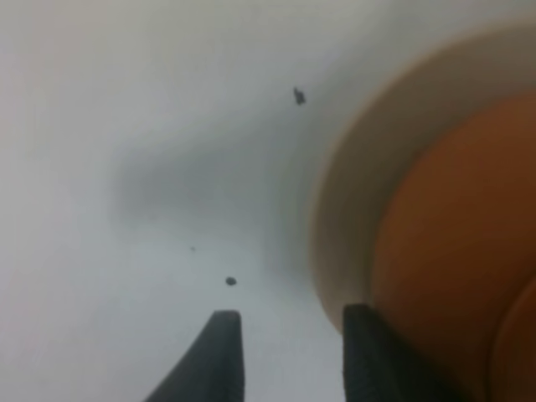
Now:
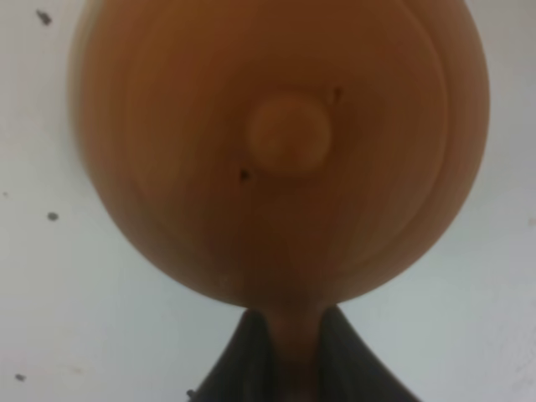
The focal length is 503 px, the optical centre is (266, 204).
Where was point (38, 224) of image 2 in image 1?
[200, 283]
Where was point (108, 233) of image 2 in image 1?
[266, 309]
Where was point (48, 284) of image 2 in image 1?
[188, 343]
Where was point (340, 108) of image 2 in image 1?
out of view
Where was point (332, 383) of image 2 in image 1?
on the gripper
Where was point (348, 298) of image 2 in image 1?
out of view
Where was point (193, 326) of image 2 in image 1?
out of view
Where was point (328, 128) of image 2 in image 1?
out of view
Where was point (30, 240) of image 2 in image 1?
[186, 297]
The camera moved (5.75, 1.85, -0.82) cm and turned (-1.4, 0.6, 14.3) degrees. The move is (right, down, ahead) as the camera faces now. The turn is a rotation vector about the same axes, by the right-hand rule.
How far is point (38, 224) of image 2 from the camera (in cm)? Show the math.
Match in image 1: (200, 283)
Lens distortion: small
Corrected for the turn = (200, 283) rotated by (1.4, -0.6, -14.3) degrees = (215, 285)
Parallax in x = 215 − 38 = 177 px
Pixels from centre = 215 − 266 = -51 px
Depth = (focal length × move right − pixels from centre × move ahead) ÷ parallax = (503 × 5.75 − (-51) × (-0.82)) ÷ 177 = (2892.25 − 41.82) ÷ 177 = 2850.43 ÷ 177 = 16.1 cm
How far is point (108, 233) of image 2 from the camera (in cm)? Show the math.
Match in image 1: (266, 309)
Lens distortion: small
Corrected for the turn = (266, 309) rotated by (1.4, -0.6, -14.3) degrees = (285, 294)
Parallax in x = 285 − 108 = 177 px
Pixels from centre = 285 − 266 = 19 px
Depth = (focal length × move right − pixels from centre × move ahead) ÷ parallax = (503 × 5.75 − 19 × (-0.82)) ÷ 177 = (2892.25 − (-15.58)) ÷ 177 = 2907.83 ÷ 177 = 16.4 cm
